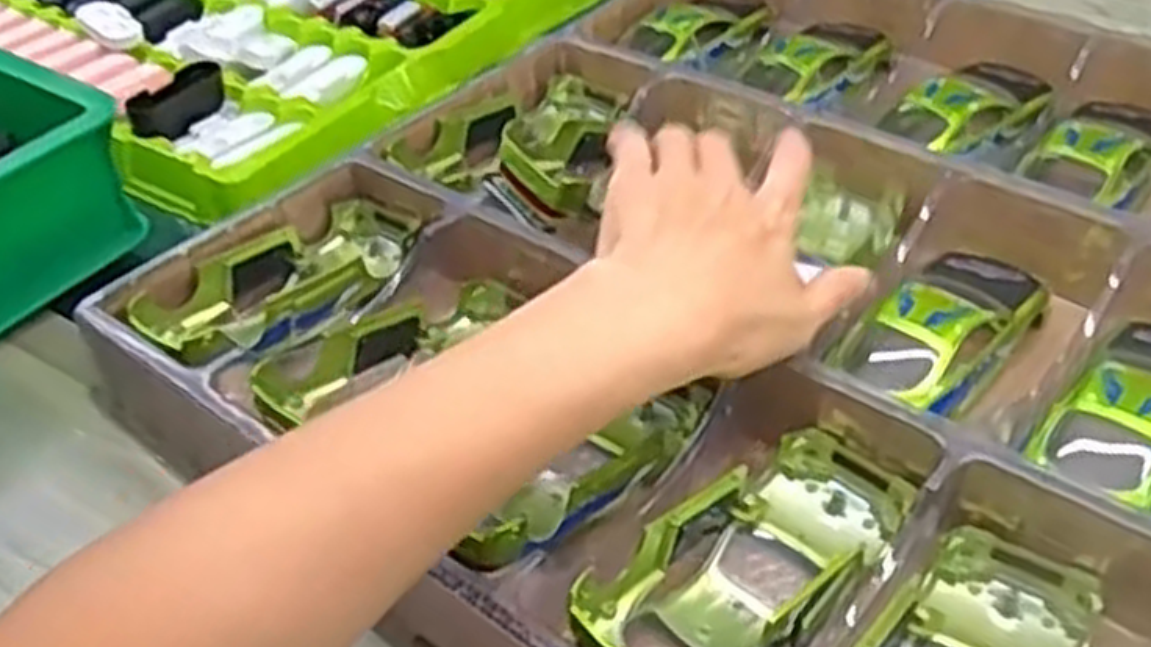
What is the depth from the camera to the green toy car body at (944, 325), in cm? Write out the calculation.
Edge pixels: (1003, 263), (882, 396)
True size parallel to the image plane ≈ 7.2 cm
Size in the image = √((1003 − 882)² + (396 − 263)²) = 180 px
Focal length ≈ 1180 px
Distance = focal length × true size / size in the image = 1180 × 7.2 / 180 = 47.2 cm
